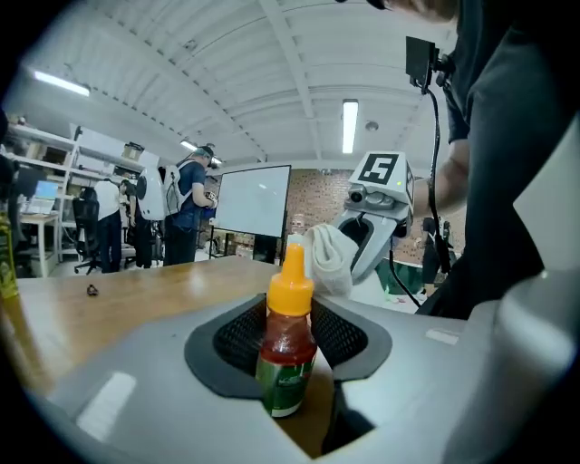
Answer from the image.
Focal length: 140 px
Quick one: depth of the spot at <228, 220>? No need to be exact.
~190 cm
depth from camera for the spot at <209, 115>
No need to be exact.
~198 cm
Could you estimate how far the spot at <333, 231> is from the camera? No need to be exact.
~16 cm
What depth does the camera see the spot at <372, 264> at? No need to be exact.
~15 cm
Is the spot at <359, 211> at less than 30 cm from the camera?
Yes
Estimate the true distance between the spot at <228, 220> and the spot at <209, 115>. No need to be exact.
~221 cm
